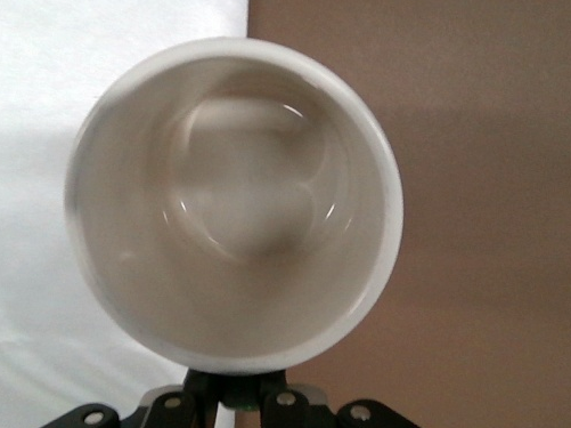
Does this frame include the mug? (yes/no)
yes
